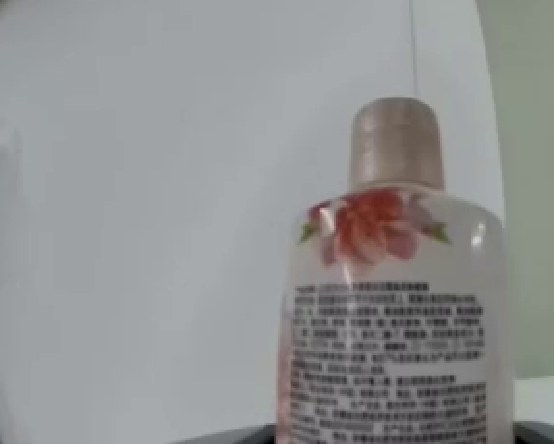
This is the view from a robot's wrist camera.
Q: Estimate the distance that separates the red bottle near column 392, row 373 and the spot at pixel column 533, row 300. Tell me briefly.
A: ~44.6 cm
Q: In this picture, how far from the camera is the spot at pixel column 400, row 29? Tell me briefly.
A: Maybe 34.0 cm.
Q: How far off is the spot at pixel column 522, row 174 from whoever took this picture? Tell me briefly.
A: 36.9 cm, roughly.
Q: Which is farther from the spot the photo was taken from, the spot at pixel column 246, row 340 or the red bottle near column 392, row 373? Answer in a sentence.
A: I'd go with the spot at pixel column 246, row 340.
